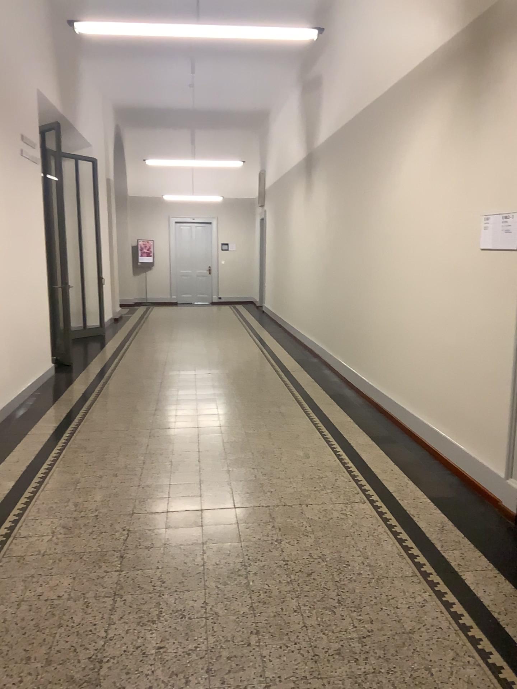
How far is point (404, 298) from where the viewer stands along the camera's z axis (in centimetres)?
495

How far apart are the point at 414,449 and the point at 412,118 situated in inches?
106

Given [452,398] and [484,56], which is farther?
[452,398]

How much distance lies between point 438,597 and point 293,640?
0.71 metres

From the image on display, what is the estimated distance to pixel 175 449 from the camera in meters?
4.34

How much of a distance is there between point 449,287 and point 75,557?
116 inches

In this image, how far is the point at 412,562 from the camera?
2799 millimetres

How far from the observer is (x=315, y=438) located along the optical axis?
15.1 ft

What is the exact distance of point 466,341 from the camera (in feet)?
12.6

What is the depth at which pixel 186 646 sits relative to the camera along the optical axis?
2207 millimetres

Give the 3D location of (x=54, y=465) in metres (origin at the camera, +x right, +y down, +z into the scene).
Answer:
(-1.42, 0.90, 4.00)

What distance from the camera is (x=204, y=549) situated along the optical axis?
2.93 metres

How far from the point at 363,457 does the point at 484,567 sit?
1.49m

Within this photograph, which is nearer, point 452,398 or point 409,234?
point 452,398

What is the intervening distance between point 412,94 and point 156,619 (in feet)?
14.1

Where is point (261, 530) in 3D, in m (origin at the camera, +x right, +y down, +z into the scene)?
(0.02, 1.05, 3.12)

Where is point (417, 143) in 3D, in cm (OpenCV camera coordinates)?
(129, -157, 463)

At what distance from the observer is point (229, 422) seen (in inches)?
196

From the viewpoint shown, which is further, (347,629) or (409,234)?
(409,234)

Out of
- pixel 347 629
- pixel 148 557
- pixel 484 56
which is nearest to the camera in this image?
pixel 347 629

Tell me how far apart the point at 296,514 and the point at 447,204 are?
2402 millimetres

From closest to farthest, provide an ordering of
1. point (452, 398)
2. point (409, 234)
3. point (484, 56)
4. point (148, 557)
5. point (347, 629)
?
point (347, 629)
point (148, 557)
point (484, 56)
point (452, 398)
point (409, 234)

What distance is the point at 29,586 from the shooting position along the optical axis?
8.49 ft
